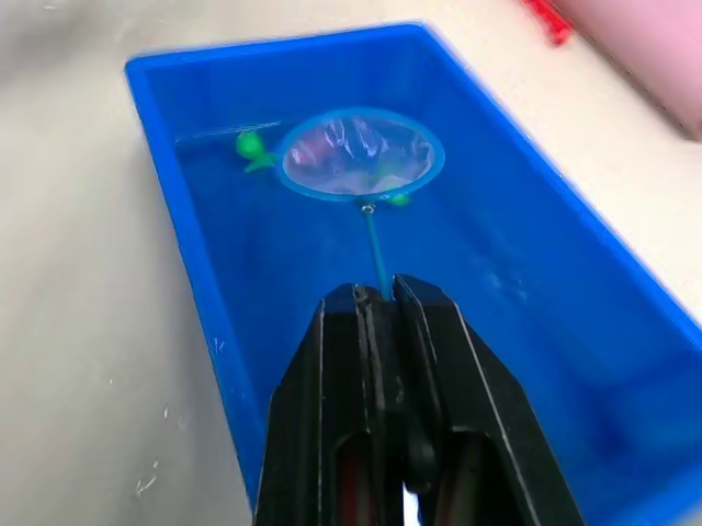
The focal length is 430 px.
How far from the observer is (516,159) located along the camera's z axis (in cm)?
22.6

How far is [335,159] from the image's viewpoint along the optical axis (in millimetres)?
202

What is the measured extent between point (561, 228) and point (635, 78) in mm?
314

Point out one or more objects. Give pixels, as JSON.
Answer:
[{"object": "net", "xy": [358, 156]}]

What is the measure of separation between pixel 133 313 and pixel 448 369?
0.21 metres

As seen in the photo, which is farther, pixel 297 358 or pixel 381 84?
pixel 381 84

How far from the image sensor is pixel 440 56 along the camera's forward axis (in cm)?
25.9

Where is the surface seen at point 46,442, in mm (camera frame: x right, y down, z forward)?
(-134, 80, 187)

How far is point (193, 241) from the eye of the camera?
17.8cm

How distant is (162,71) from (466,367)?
231 mm

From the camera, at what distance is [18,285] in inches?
8.81

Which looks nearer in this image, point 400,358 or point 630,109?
point 400,358

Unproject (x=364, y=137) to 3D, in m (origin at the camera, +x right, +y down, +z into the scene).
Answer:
(0.007, -0.059, 0.207)

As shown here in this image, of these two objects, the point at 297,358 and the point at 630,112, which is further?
the point at 630,112

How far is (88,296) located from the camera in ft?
0.74

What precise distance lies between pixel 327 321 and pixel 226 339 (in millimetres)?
89

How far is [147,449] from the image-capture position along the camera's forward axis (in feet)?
0.63

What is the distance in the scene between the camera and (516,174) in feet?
0.75
